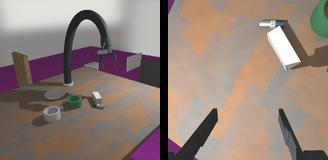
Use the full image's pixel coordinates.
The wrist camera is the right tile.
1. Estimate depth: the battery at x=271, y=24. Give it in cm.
27.0 cm
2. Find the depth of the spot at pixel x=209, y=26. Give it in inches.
13.3 in
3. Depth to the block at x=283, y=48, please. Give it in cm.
24.1 cm
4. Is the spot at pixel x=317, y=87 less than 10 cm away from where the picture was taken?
no
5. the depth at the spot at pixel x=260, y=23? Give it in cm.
27.8 cm
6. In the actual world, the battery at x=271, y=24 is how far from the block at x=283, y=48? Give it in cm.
8.7 cm
